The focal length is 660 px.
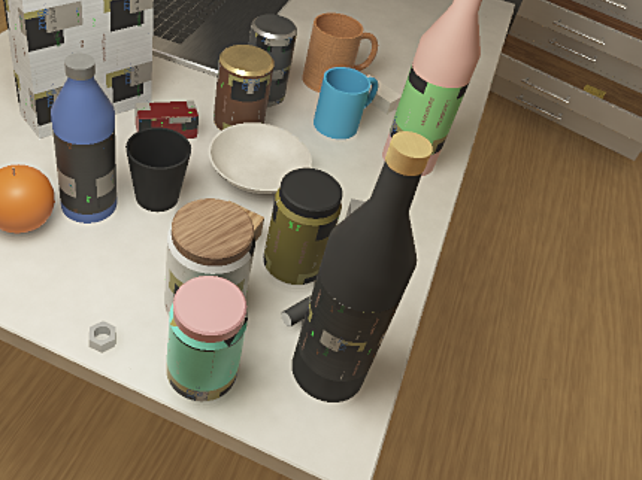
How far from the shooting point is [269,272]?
0.759 m

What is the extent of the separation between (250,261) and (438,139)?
0.372 meters

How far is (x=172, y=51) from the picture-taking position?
101.9 cm

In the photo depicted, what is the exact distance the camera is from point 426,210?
894 millimetres

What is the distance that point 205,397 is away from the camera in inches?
24.82

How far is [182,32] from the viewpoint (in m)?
1.062

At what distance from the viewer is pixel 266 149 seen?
2.968 feet

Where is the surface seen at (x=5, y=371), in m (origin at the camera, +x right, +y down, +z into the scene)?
(-0.629, 0.264, 1.286)

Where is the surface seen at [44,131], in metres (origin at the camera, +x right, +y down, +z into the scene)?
(-0.365, -0.143, 0.839)

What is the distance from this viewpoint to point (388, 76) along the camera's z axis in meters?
1.106

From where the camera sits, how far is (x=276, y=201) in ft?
2.289

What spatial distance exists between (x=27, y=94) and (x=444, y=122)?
540 mm

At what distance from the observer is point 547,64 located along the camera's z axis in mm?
2314

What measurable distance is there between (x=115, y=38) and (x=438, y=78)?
0.412 meters

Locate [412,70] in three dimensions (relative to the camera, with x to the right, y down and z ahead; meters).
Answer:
(0.117, -0.217, 0.848)
